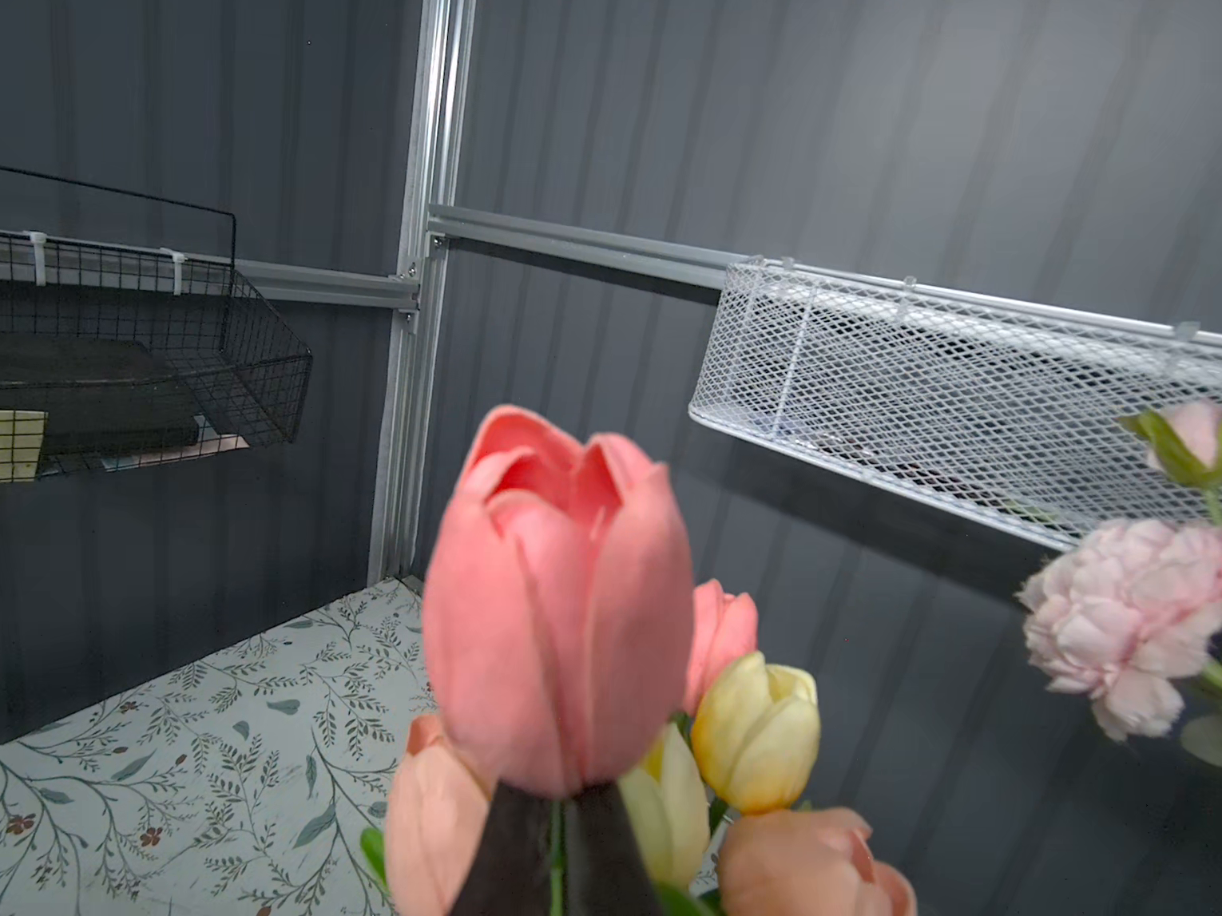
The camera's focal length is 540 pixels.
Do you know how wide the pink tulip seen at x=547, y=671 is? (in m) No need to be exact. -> roughly 0.04m
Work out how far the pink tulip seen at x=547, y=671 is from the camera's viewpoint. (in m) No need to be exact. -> About 0.07m from the camera.
